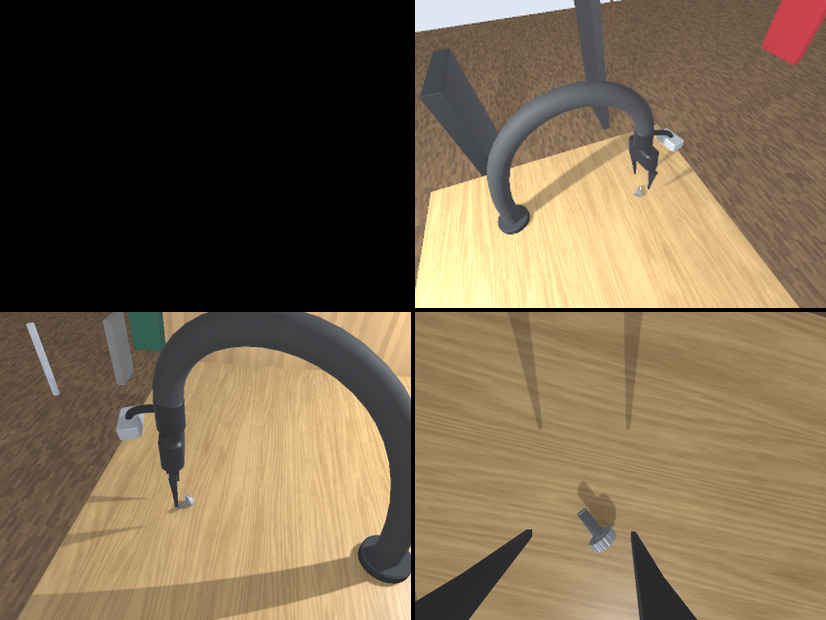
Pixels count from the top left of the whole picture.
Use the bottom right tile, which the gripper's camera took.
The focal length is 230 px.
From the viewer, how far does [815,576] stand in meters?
0.222

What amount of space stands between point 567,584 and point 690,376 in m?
0.221

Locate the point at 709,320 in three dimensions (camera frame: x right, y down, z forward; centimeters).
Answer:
(7.3, -12.0, 18.8)

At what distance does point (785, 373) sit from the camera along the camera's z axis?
0.642ft

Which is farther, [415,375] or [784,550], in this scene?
[784,550]

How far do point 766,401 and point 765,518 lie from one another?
0.350 feet

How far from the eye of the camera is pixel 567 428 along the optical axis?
197 millimetres

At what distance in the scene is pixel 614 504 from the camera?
207 millimetres

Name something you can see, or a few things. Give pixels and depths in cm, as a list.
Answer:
- bolt (599, 534): 19.4 cm

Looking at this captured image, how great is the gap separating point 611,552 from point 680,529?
0.220 ft

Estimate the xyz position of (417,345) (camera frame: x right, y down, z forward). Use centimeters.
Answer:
(-16.5, -9.8, 18.5)

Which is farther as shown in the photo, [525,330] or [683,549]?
[683,549]

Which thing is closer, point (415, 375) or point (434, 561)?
point (415, 375)

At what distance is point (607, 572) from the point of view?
21.6 centimetres

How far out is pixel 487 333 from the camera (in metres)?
0.185

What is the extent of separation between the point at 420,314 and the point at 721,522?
0.310 m

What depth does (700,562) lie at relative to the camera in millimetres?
217

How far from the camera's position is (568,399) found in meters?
0.194
